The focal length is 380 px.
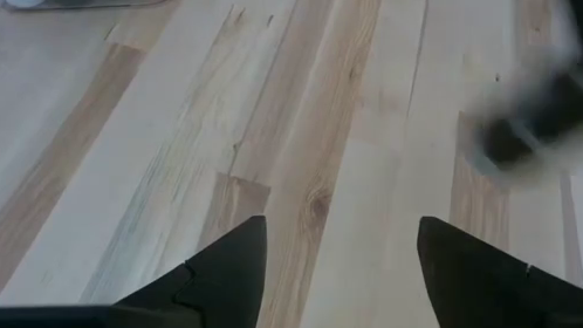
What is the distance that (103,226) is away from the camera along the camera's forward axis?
0.25 meters

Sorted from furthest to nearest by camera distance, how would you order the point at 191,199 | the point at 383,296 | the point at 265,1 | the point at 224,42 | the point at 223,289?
the point at 265,1 > the point at 224,42 > the point at 191,199 > the point at 383,296 > the point at 223,289

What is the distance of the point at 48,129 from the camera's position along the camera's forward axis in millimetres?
281

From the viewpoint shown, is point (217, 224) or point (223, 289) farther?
point (217, 224)

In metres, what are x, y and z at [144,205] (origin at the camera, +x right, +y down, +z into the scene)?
(-0.098, 0.028, 0.260)

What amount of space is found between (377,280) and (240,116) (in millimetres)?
157

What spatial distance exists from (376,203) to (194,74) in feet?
0.58

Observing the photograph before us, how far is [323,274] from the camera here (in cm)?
24.8

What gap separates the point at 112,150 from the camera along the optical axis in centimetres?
27.7

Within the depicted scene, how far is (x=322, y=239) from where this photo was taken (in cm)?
25.8

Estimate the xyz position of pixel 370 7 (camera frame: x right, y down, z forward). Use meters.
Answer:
(0.077, -0.152, 0.365)

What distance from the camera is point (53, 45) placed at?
315 millimetres

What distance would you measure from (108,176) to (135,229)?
44 millimetres

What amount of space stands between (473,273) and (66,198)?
10.27 inches

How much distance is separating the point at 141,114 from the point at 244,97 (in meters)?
0.08

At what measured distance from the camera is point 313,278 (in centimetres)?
24.6

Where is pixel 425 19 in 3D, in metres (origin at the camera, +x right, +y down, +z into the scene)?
(0.132, -0.142, 0.365)

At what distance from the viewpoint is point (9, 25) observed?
320 millimetres

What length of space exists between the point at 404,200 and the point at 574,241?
0.441 ft

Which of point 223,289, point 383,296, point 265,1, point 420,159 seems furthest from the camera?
point 265,1

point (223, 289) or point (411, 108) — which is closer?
point (223, 289)

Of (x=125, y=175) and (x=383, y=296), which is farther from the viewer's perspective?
(x=125, y=175)

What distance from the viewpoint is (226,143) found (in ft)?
0.94
